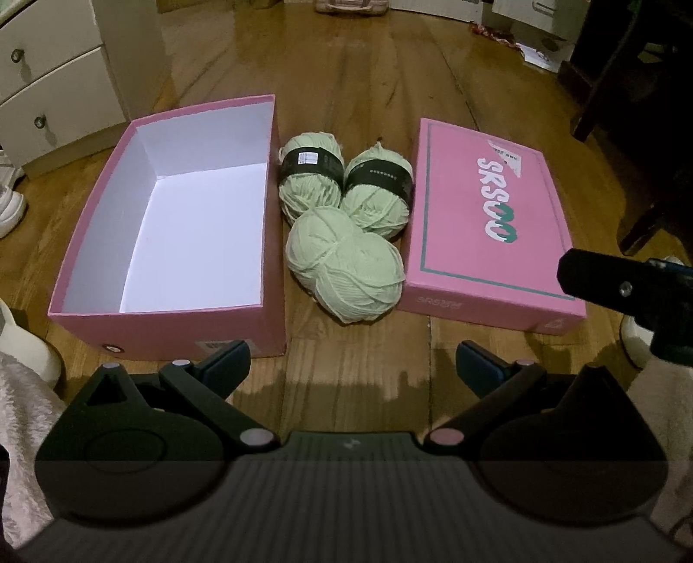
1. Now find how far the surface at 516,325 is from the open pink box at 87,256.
It's about 18 inches.
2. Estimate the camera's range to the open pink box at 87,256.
Close to 10 inches.
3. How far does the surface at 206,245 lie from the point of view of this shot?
Depth: 14 inches.
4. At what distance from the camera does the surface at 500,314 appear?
12 inches, roughly.
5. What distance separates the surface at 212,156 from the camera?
I'd estimate 16 inches.
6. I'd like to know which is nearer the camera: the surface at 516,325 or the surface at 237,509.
The surface at 237,509 is in front.
